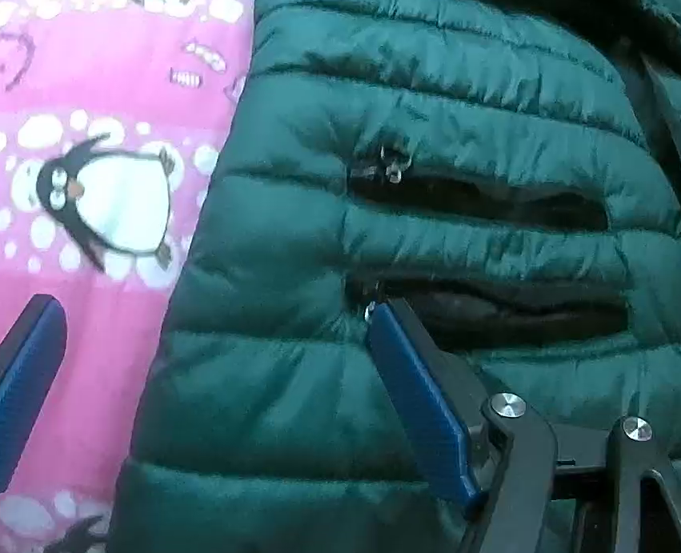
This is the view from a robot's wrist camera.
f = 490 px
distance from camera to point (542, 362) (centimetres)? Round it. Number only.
15

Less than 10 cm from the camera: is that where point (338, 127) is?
no

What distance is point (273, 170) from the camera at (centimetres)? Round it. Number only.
16

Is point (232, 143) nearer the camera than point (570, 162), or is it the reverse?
point (232, 143)

